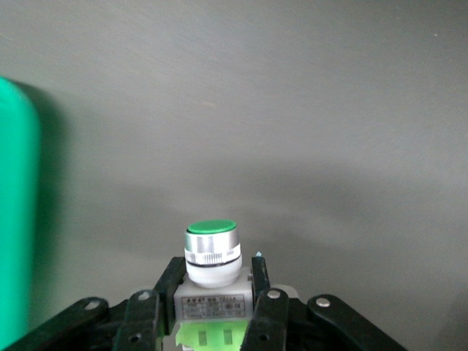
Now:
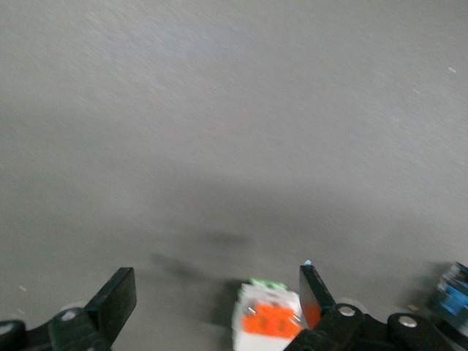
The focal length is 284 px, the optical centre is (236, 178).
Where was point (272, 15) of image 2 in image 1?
[361, 159]
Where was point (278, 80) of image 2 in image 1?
[366, 203]
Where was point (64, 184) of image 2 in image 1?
hidden
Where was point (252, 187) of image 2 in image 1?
[348, 278]
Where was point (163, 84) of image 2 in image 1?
[281, 212]
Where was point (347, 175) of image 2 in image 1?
[422, 266]
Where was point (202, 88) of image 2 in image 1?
[309, 213]
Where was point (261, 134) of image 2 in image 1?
[354, 241]
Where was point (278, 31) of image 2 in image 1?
[365, 169]
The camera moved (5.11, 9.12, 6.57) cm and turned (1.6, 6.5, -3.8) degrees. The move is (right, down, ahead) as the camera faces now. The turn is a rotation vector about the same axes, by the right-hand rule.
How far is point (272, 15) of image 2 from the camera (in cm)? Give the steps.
In image 1: (361, 159)
Lens distortion: small
Corrected for the turn = (361, 159) rotated by (-1.6, -6.5, 3.8) degrees = (325, 175)
Disparity in y = 175 - 15 = 160 px
Pixels from centre = 175 - 178 = -3 px
Depth = (focal length * move down - pixels from centre * move ahead) / disparity = (284 * 9.12 - (-3) * 6.57) / 160 = (2590.08 - (-19.71)) / 160 = 2609.79 / 160 = 16.3 cm
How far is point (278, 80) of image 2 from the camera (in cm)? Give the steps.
In image 1: (366, 203)
Lens distortion: small
Corrected for the turn = (366, 203) rotated by (-1.6, -6.5, 3.8) degrees = (327, 217)
Disparity in y = 217 - 80 = 137 px
Pixels from centre = 217 - 178 = 39 px
Depth = (focal length * move down - pixels from centre * move ahead) / disparity = (284 * 9.12 - 39 * 6.57) / 137 = (2590.08 - 256.23) / 137 = 2333.85 / 137 = 17.0 cm
